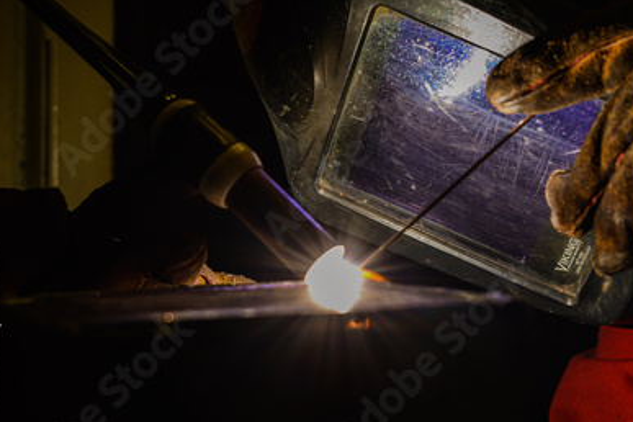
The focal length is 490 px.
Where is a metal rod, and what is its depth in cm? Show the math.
Pixel: (447, 190)
Opposite edges: (362, 267), (534, 115)
Span in the image = √((534 - 362)² + (267 - 115)²) = 230 px
Actual span ≈ 10.5 cm
Depth = focal length · actual span / span in the image = 490 · 10.5 / 230 = 22.4 cm
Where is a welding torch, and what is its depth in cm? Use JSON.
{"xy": [188, 134], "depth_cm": 21.4}
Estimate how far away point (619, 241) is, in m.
0.196
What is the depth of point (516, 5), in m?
0.252
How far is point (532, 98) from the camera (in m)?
0.216
